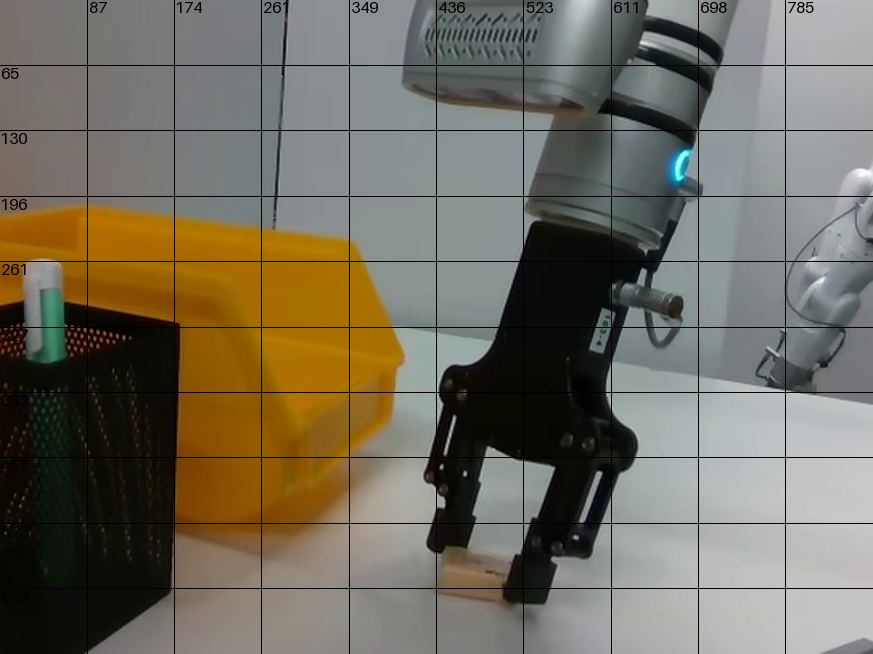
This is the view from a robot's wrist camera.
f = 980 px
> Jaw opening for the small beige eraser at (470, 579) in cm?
roughly 1.9cm
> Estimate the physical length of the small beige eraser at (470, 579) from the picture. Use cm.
roughly 2.7cm
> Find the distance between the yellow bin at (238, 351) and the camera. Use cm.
roughly 41.7cm
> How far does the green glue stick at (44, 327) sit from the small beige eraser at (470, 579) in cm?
roughly 19.9cm
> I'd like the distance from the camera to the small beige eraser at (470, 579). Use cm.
roughly 40.1cm
